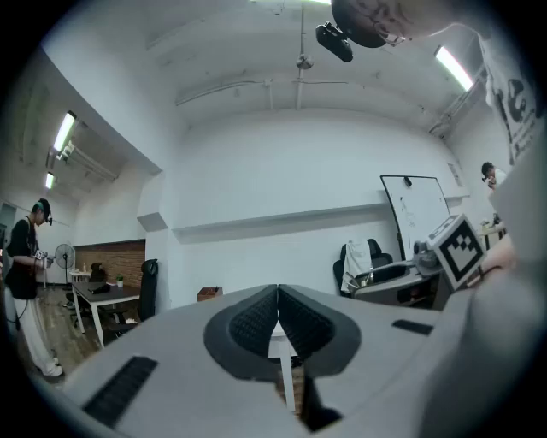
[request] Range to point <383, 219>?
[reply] 122.2 centimeters.
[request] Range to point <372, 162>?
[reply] 122.6 centimeters.
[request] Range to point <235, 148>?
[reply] 137.6 centimeters.
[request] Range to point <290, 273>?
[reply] 114.7 centimeters.
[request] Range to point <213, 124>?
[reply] 155.4 centimeters.
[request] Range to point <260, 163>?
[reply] 128.7 centimeters.
